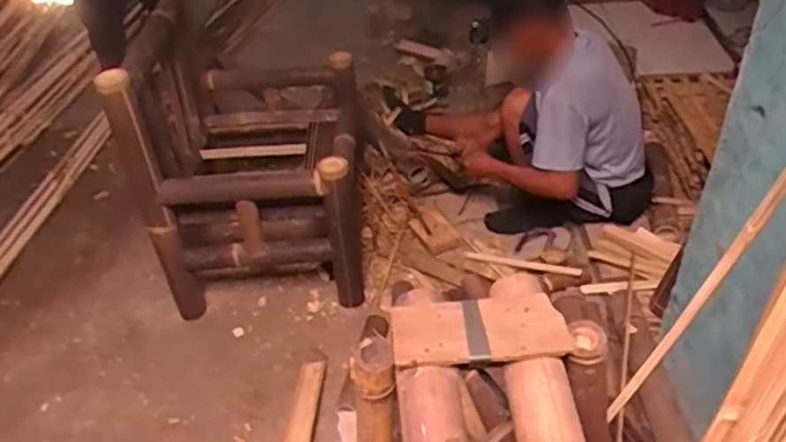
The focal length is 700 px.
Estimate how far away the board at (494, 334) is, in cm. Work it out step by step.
Opposite edges: (392, 339), (566, 324)
Actual size ≈ 19.6 cm
Apparent size = sqrt((566 - 392)^2 + (339 - 324)^2) = 175 px
Depth = focal length * actual size / apparent size = 700 * 19.6 / 175 = 78.4 cm
